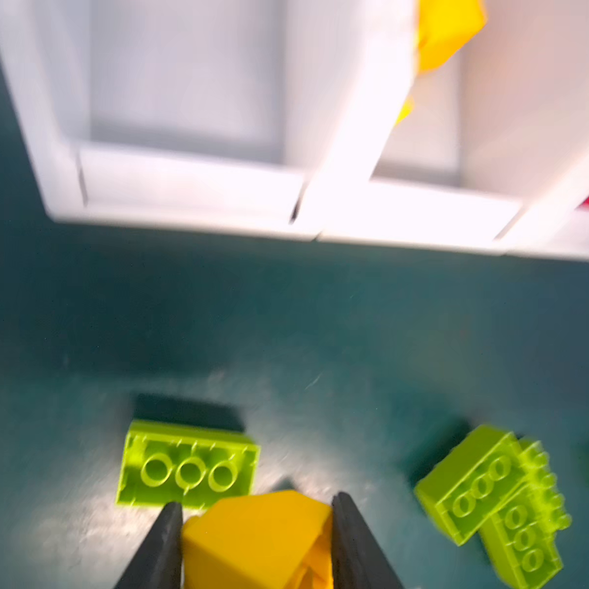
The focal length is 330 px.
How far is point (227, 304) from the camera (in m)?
0.182
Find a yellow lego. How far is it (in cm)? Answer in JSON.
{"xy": [257, 543], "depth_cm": 7.9}
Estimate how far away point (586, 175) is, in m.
0.156
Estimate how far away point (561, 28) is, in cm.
16.0
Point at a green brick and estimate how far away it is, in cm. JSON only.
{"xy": [188, 465], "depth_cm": 16.1}
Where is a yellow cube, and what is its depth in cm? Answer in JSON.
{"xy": [450, 19], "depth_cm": 17.5}
